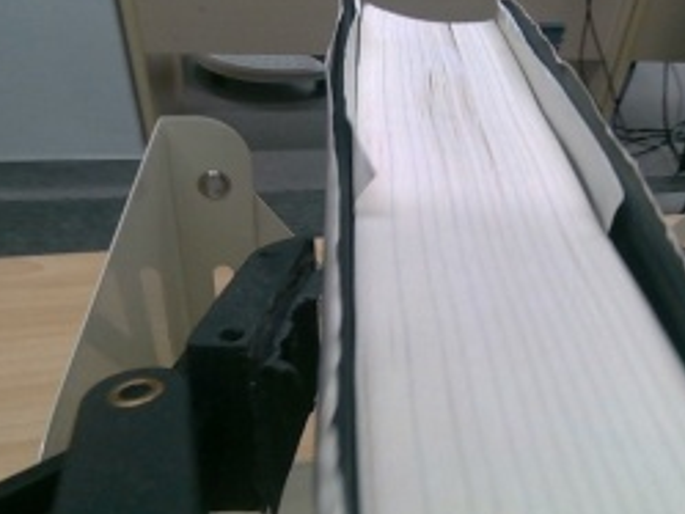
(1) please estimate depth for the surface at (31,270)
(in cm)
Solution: 37.8 centimeters.
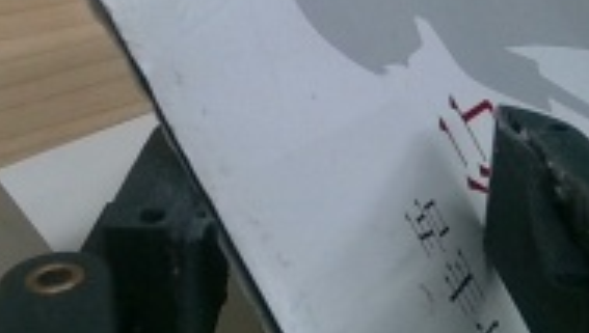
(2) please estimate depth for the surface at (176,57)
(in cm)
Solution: 7.7 centimeters.
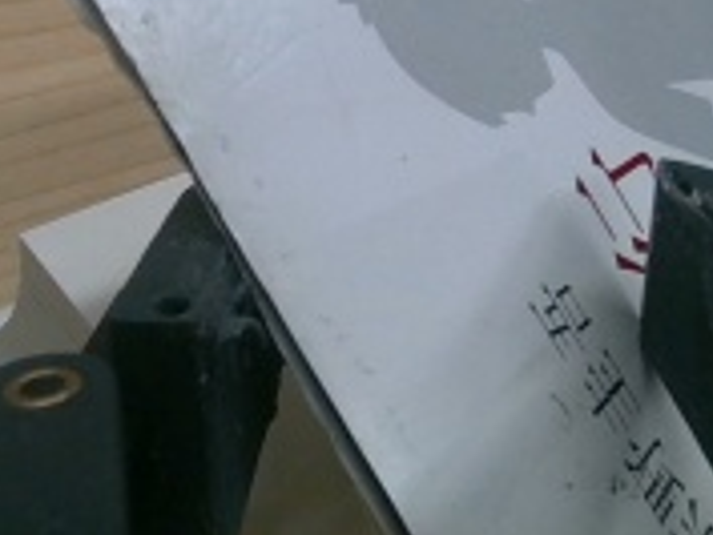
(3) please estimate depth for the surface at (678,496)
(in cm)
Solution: 9.6 centimeters.
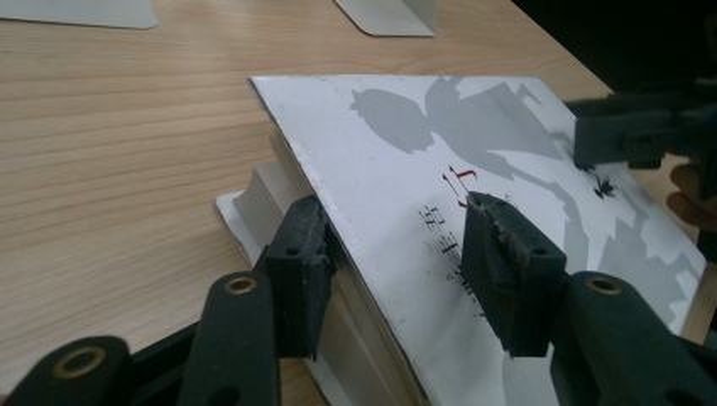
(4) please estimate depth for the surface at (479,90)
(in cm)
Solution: 19.2 centimeters.
